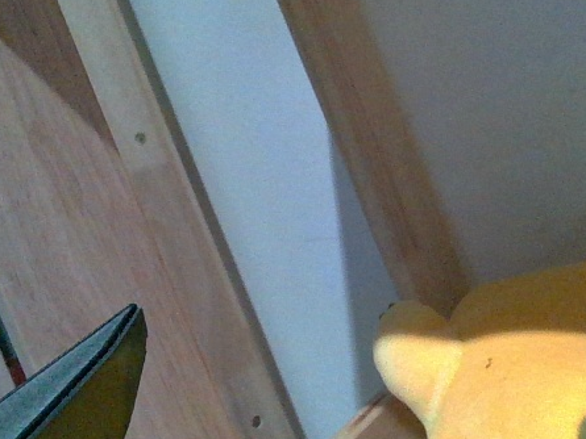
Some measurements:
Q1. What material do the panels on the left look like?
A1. Light brown wood

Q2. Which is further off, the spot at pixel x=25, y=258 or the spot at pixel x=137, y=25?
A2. spot at pixel x=137, y=25

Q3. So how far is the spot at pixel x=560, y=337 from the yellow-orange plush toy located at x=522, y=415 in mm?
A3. 45

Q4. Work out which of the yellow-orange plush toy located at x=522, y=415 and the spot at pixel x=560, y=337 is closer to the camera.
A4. yellow-orange plush toy located at x=522, y=415

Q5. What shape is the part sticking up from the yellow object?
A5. A rounded knob

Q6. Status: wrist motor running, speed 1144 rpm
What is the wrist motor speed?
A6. 1144 rpm

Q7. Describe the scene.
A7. The view is tilted, with light wooden panels and beams running diagonally in front of a pale wall. A soft-looking yellow-orange object with a rounded bump is at the lower right. A dark, pointed shape with a bluish-green face pokes in at the lower left.

